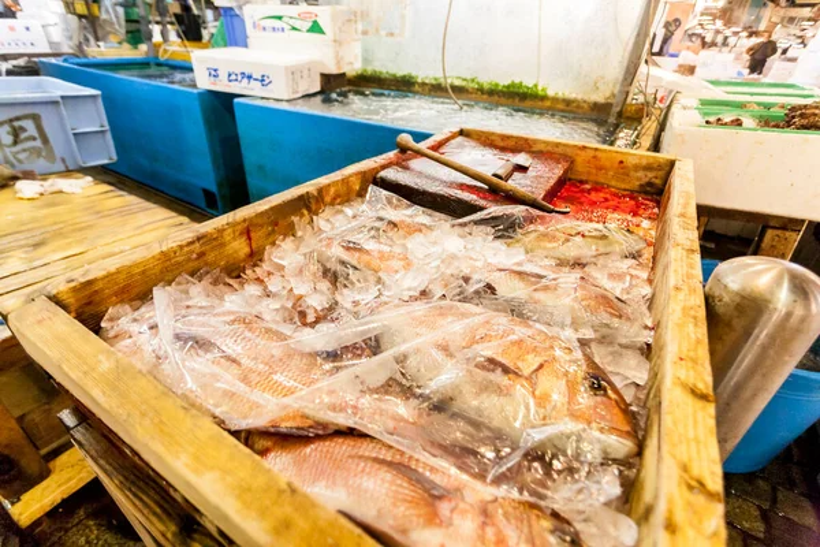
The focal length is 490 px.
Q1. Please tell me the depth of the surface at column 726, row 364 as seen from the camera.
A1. 0.838 m

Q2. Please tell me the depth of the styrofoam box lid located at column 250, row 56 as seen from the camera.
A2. 1.972 m

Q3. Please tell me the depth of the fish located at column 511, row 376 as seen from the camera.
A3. 0.682 m

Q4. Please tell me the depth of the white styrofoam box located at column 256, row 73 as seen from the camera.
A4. 1.918 m

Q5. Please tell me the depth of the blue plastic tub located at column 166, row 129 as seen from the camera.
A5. 2.262 m

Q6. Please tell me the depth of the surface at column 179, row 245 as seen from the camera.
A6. 0.836 m

